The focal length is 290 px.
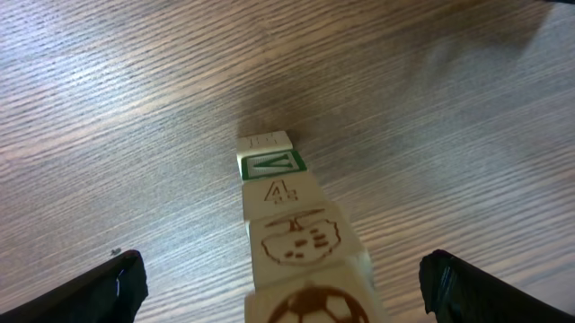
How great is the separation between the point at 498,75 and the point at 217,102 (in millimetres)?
181

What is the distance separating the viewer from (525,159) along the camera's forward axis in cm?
21.8

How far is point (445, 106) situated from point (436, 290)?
14.0cm

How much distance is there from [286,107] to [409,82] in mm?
79

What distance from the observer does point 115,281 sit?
0.260 ft

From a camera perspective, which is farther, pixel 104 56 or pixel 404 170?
pixel 404 170

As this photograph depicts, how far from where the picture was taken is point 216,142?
180mm

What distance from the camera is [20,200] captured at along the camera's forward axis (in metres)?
0.18

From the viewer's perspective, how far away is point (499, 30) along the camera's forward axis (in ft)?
0.58

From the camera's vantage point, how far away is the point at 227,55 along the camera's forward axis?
162mm

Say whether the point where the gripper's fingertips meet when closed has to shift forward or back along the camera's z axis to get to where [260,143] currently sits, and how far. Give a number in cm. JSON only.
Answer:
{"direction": "forward", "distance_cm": 7.1}

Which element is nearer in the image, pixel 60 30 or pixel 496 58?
pixel 60 30

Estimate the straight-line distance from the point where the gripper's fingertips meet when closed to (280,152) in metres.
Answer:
0.07

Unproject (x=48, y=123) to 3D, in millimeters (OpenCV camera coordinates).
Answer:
(-135, -22, 163)

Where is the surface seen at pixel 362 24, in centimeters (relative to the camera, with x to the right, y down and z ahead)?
(4.2, -7.9, 16.6)

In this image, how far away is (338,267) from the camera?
7.3 cm

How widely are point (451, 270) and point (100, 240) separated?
0.21 m

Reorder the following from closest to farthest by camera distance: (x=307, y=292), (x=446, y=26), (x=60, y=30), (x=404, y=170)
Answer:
(x=307, y=292), (x=60, y=30), (x=446, y=26), (x=404, y=170)

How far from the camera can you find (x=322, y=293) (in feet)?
0.22

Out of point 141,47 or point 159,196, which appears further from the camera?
point 159,196

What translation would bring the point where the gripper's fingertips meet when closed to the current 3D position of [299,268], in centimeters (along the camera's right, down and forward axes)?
(0.4, -0.6, -2.0)

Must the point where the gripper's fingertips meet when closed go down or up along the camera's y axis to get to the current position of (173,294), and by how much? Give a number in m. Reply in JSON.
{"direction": "down", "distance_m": 0.067}

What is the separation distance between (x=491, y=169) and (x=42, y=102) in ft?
0.97

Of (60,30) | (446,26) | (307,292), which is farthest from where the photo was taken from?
(446,26)

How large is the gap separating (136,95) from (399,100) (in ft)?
0.52

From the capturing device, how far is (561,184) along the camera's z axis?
0.762 ft

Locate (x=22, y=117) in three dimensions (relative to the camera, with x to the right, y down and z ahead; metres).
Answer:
(-0.147, -0.025, 0.160)
